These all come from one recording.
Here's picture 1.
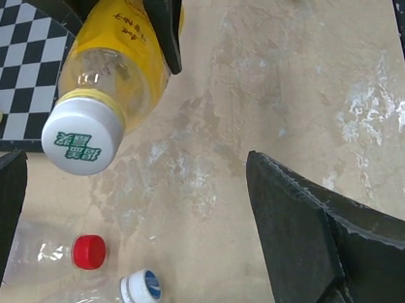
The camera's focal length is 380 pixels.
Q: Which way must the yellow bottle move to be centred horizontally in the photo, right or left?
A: right
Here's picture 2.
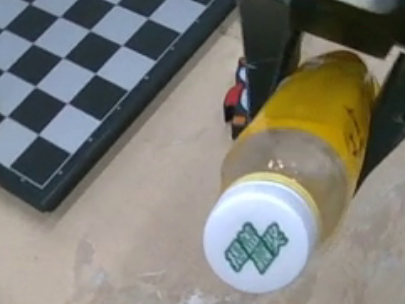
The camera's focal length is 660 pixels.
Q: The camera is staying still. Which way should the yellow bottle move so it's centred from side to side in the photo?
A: left
